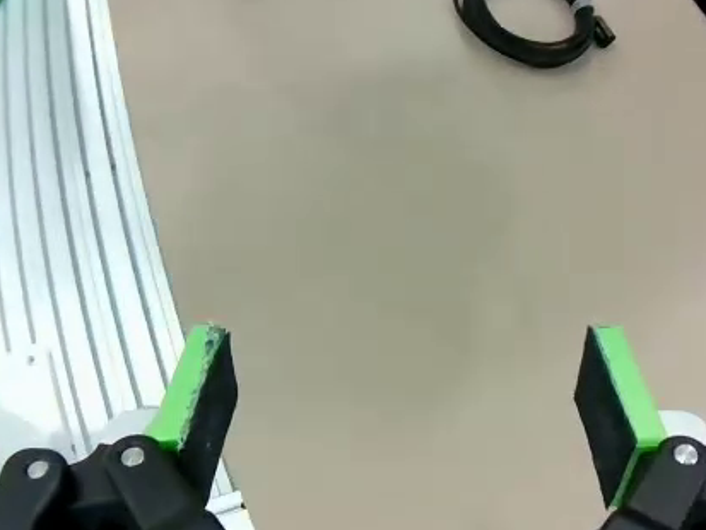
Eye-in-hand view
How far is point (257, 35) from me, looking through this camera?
Approx. 50.9 cm

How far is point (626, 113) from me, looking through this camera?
Approx. 50.5 cm

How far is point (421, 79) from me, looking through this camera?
Approx. 50.2 cm

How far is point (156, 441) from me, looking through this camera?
Approx. 10.0 cm

